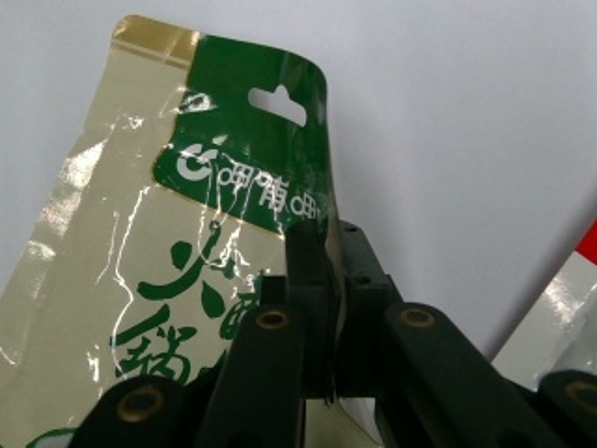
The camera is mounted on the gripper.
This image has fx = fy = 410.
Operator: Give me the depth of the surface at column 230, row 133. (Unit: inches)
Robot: The depth is 4 in.
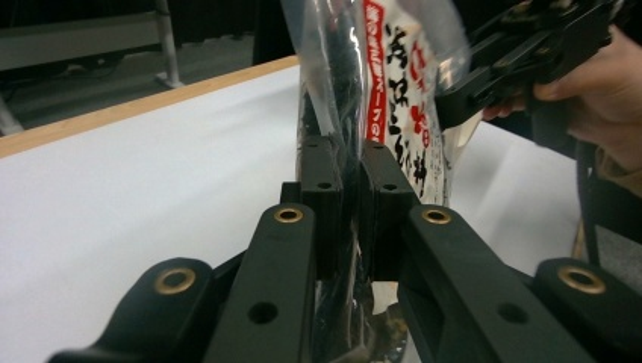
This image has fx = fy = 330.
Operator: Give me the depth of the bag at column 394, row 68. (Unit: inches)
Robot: The depth is 6 in.
